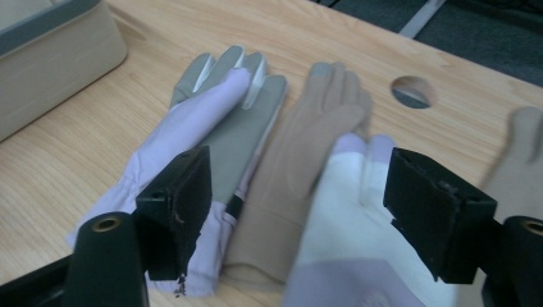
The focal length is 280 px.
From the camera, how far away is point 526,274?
0.053m

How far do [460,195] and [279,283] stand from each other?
16.4 cm

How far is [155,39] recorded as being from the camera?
35.8cm

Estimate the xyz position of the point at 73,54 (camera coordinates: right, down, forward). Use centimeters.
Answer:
(-20.0, -10.0, 28.0)

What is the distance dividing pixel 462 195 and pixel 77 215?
10.81 inches

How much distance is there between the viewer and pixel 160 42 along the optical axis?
1.159ft

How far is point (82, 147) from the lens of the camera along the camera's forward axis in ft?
0.893

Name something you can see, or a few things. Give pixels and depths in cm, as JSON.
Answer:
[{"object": "grey plastic bin", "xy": [51, 44], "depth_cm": 25.8}, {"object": "tan glove", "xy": [307, 147], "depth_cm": 24.4}]

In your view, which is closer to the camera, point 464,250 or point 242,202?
point 464,250

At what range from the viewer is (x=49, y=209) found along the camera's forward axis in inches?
9.42

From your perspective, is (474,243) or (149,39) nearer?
(474,243)

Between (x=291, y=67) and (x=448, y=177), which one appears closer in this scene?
(x=448, y=177)

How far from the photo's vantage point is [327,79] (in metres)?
0.289

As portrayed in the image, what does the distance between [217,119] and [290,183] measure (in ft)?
0.271

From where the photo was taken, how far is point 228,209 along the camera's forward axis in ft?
0.690

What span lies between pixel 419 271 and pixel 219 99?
19.4 centimetres

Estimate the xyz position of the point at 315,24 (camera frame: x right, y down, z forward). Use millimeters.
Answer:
(59, -170, 368)

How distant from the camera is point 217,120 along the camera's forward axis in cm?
23.8
